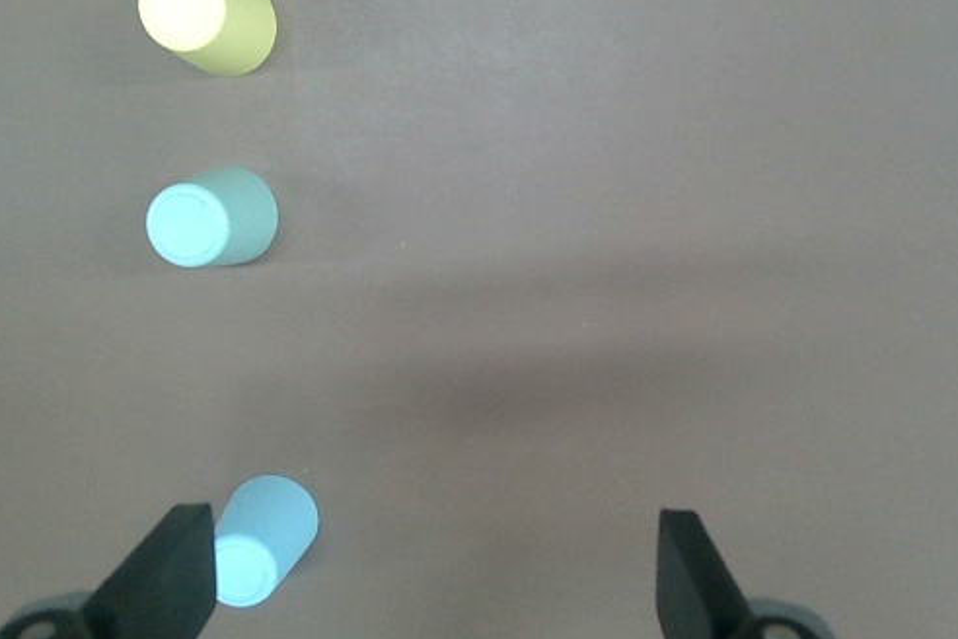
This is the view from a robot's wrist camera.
Operator: What planar move lines the claw up with the mint cup at <213, 219>, no forward motion? Roughly is fine. Spell it out.
Robot: seventeen centimetres left and four centimetres up
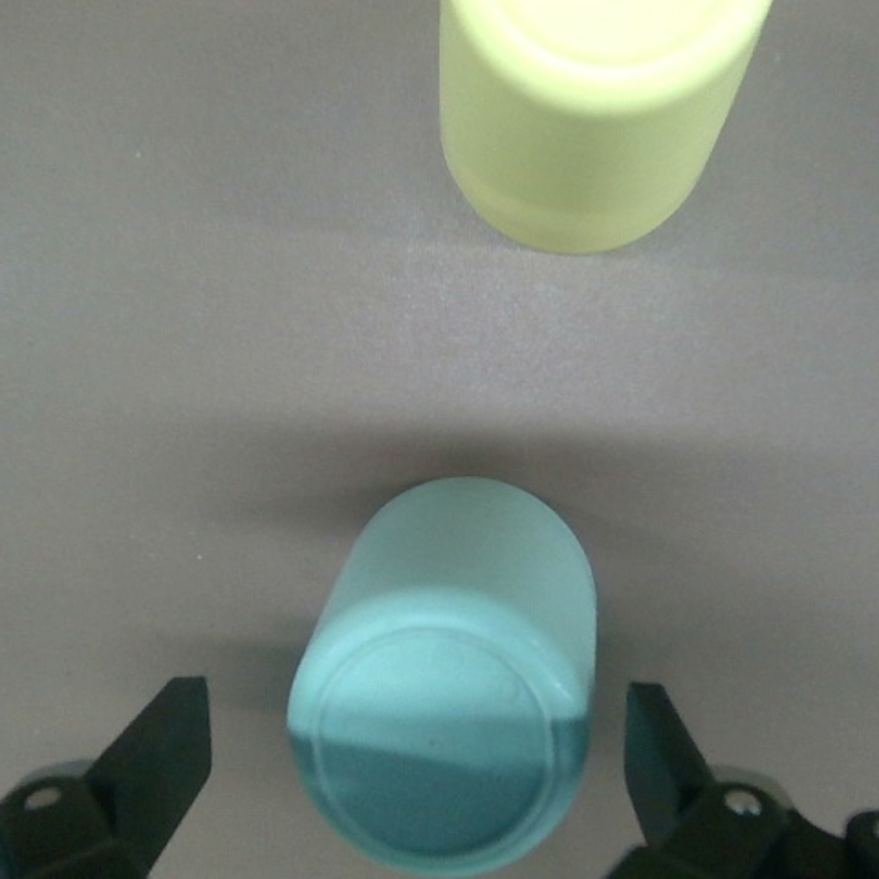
Operator: What planar move lines the claw up with the yellow plastic cup at <583, 108>, no forward motion? Roughly is fine. Spell it out.
Robot: three centimetres right and twelve centimetres up
